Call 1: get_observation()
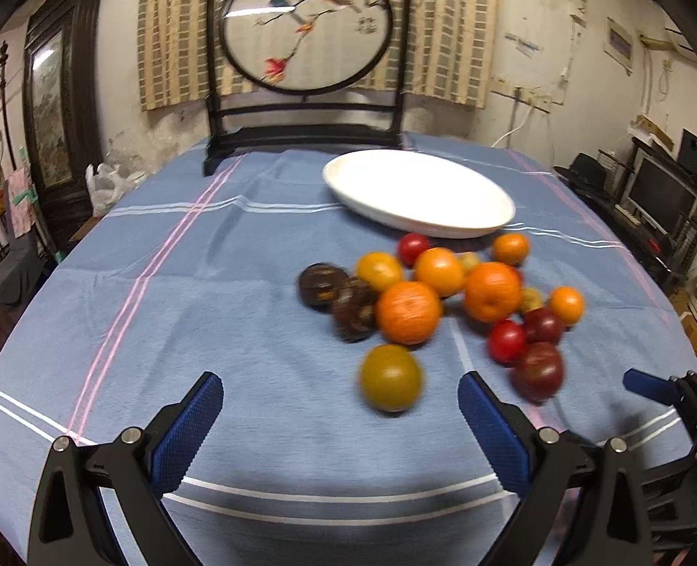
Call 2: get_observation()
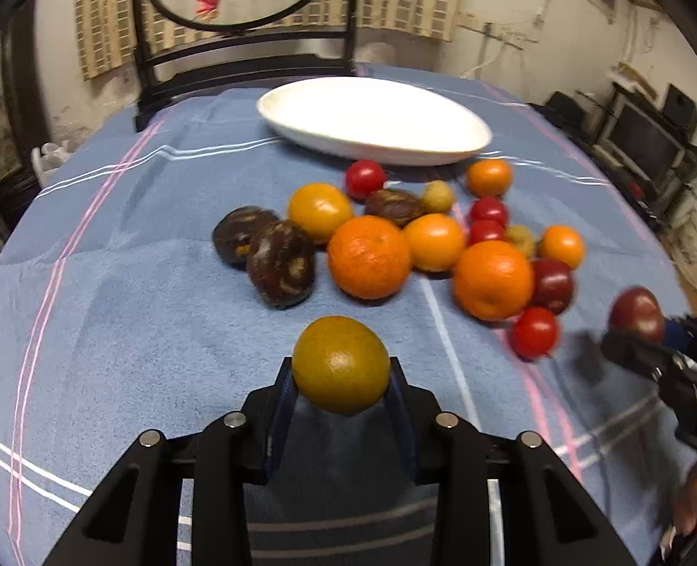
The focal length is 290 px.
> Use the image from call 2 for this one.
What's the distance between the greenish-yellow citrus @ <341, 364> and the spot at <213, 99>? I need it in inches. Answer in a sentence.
The Euclidean distance from the greenish-yellow citrus @ <341, 364> to the spot at <213, 99> measures 17.7 inches.
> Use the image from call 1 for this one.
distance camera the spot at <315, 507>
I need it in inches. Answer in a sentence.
From where the picture was taken, the spot at <315, 507> is about 4.5 inches away.
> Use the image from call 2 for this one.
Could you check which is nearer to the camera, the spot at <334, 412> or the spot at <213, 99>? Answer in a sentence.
The spot at <334, 412> and the spot at <213, 99> differ in depth, and the closer of them is the spot at <334, 412>.
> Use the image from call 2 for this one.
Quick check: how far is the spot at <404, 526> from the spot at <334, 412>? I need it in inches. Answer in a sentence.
Taking depth into account, the spot at <404, 526> and the spot at <334, 412> are 2.5 inches apart.
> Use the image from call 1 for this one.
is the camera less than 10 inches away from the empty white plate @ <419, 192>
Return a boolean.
False
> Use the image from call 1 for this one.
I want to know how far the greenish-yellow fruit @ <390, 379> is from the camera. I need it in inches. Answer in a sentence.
The estimated depth of the greenish-yellow fruit @ <390, 379> from the camera is 5.7 inches.
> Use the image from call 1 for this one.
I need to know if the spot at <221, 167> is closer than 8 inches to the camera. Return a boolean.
False
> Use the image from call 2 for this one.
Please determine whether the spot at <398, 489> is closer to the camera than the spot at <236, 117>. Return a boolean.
True
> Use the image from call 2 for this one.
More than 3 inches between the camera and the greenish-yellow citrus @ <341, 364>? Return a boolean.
True
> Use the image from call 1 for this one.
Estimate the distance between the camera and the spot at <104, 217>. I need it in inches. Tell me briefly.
The depth of the spot at <104, 217> is 12.1 inches.
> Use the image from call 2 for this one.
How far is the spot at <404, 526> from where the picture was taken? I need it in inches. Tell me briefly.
The spot at <404, 526> is at a depth of 3.4 inches.
